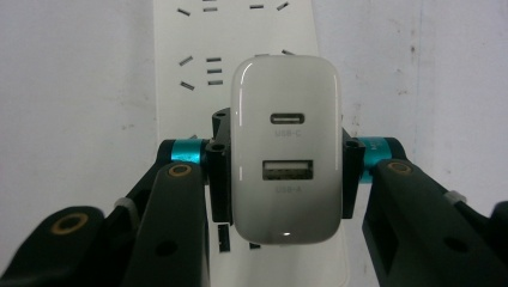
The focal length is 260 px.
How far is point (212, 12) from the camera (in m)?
0.139
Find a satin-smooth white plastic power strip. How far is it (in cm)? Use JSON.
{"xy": [213, 32], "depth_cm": 13.7}
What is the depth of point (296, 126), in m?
0.078
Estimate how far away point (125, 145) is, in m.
0.155
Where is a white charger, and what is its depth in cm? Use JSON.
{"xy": [286, 126], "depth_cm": 7.8}
